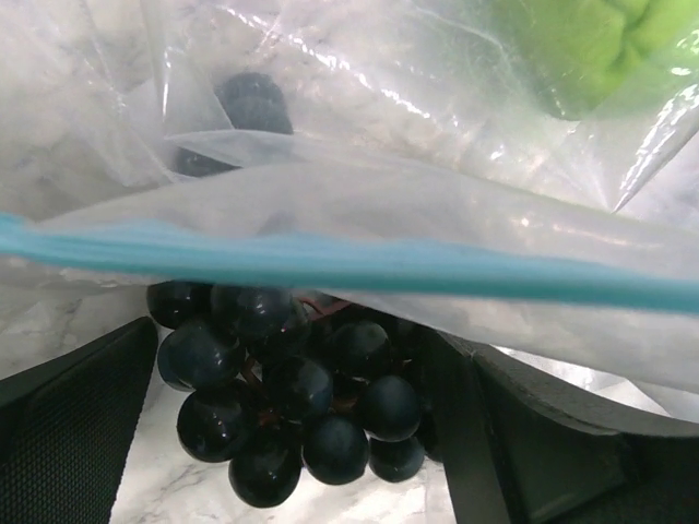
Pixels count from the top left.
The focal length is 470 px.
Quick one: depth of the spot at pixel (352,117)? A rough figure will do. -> 0.14 meters.
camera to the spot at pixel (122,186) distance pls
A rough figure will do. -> 0.13 meters.
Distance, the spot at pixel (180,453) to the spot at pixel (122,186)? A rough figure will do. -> 0.10 meters.
